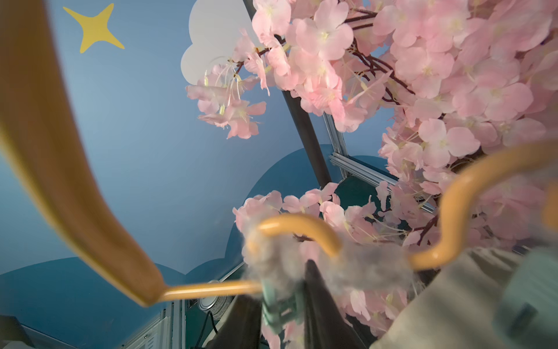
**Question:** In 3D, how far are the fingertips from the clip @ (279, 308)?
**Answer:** 2.1 cm.

